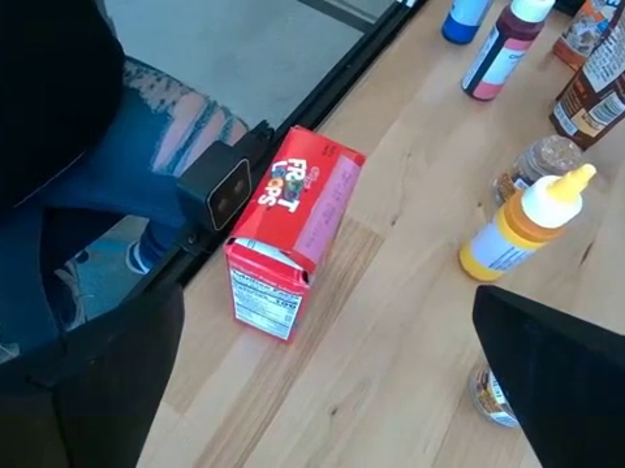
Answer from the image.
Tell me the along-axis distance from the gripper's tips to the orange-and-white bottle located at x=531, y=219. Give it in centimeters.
13.1
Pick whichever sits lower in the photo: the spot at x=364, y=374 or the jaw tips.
the spot at x=364, y=374
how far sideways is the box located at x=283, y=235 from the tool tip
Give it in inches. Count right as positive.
-0.6
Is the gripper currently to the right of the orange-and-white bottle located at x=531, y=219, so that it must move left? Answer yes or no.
no
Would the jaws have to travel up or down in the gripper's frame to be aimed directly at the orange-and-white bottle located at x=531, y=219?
down
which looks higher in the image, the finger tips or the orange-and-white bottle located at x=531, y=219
the orange-and-white bottle located at x=531, y=219
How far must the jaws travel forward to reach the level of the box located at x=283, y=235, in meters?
0.065
